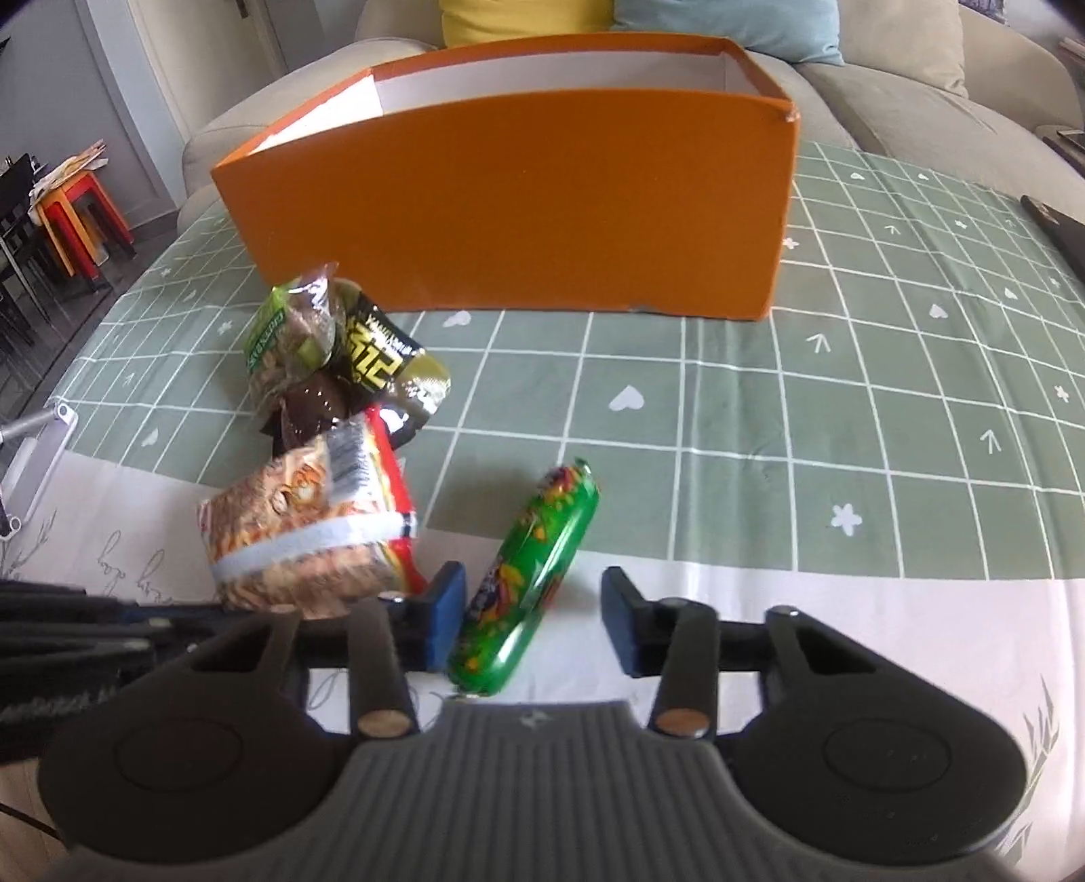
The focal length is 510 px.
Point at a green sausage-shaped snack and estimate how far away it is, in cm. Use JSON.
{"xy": [529, 577], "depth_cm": 13.9}
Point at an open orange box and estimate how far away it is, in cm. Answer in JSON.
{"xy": [529, 204], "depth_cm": 20.6}
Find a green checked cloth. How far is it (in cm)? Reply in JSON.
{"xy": [814, 408], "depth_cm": 20.1}
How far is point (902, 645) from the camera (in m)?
0.14
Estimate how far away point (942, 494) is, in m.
0.17
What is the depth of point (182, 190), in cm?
160.0
